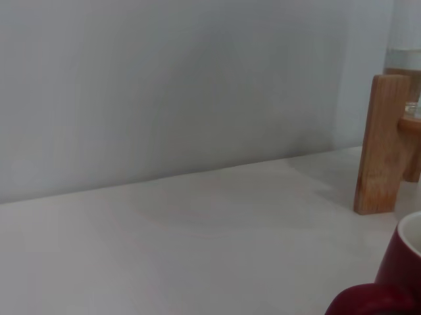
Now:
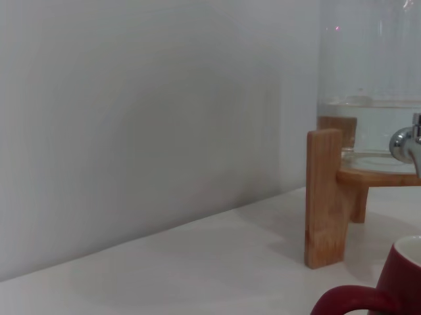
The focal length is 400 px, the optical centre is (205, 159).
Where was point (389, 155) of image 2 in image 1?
out of view
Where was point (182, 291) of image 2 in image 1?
[231, 218]
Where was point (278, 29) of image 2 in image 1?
out of view
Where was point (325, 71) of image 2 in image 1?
[399, 17]
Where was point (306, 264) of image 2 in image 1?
[355, 210]
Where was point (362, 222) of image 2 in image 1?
[416, 181]
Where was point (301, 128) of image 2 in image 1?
[363, 85]
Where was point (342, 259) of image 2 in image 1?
[392, 210]
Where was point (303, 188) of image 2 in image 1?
[357, 147]
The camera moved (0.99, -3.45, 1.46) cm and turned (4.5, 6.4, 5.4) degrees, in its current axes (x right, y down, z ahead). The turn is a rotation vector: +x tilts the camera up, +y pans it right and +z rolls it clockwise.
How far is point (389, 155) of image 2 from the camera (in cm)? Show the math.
In image 1: out of view, so can't triangulate
Estimated depth ≈ 37.4 cm
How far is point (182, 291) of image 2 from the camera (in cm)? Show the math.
In image 1: (231, 218)
Lens distortion: small
Corrected for the turn = (231, 218) rotated by (-4.5, -6.4, -5.4) degrees = (193, 250)
Disparity in y = 250 − 291 = -41 px
Pixels from centre = 250 − 159 = 91 px
Depth = (focal length × move down − pixels from centre × move ahead) / disparity = (400 × (-3.45) − 91 × 1.46) / (-41) = (-1380 − 132.86) / (-41) = -1512.86 / (-41) = 36.9 cm
